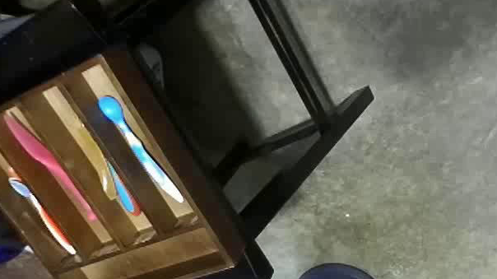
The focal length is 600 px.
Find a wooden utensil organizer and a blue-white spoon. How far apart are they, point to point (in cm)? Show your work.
Wooden utensil organizer: at (137, 252), depth ≈ 86.2 cm
Blue-white spoon: at (108, 104), depth ≈ 74.5 cm
Offset across the image ≈ 18.8 cm
Depth offset = 86.2 - 74.5 = 11.7 cm
Total distance = √(offset across the image² + depth offset²) = √(18.8² + 11.7²) = 22.1 cm
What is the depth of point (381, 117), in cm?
143.3
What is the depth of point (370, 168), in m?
1.514
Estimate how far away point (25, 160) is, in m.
0.806
